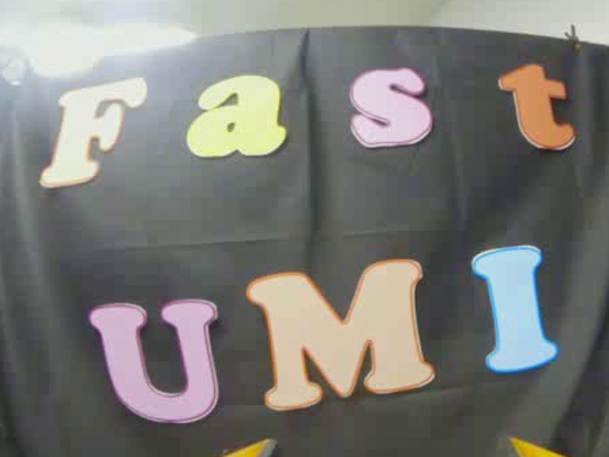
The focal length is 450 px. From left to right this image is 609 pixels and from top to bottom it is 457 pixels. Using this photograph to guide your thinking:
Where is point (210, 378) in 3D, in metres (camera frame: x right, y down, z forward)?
(-0.208, 0.349, 0.876)

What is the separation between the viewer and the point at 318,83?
107.7cm

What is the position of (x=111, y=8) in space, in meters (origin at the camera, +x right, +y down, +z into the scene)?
(-1.462, -1.785, 2.608)

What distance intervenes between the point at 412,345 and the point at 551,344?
12.38 inches

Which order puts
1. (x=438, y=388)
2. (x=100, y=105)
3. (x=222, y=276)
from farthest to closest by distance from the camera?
(x=100, y=105), (x=222, y=276), (x=438, y=388)

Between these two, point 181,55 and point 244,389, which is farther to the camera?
point 181,55

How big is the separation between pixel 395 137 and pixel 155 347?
76.5 cm

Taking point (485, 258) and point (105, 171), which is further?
point (105, 171)

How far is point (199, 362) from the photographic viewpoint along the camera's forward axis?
0.886 meters

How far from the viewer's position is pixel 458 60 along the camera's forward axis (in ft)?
3.621

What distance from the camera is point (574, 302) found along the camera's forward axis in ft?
2.781

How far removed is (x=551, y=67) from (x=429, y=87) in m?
0.412

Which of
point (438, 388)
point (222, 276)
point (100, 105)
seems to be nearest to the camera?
point (438, 388)

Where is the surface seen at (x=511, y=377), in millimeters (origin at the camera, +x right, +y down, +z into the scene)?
(427, 358, 818)

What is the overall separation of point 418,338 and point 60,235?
879mm

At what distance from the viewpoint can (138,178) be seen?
101.6 cm

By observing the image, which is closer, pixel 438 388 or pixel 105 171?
pixel 438 388

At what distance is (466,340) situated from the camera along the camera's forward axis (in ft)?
2.813

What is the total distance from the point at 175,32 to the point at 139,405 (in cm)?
314.4

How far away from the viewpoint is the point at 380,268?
2.988ft

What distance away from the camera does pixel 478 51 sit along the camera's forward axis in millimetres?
1119

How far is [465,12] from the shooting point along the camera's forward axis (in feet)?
8.761

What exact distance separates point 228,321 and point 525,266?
0.655 m
